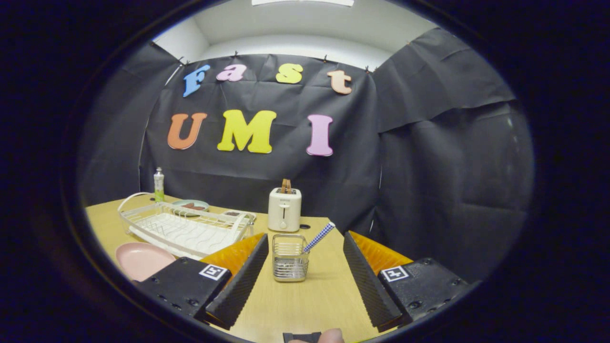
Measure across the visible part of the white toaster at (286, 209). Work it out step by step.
True size ≈ 11.7 cm
Edges: (268, 208), (300, 211)
Size in the image = √((300 - 268)² + (211 - 208)²) = 32 px
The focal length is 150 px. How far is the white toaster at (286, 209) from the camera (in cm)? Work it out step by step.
Distance = focal length × true size / size in the image = 150 × 11.7 / 32 = 54.8 cm
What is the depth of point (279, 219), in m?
0.529
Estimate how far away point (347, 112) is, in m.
0.953
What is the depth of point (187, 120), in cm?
73.8
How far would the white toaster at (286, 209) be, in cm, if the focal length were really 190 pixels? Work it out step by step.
Distance = focal length × true size / size in the image = 190 × 11.7 / 32 = 69.5 cm
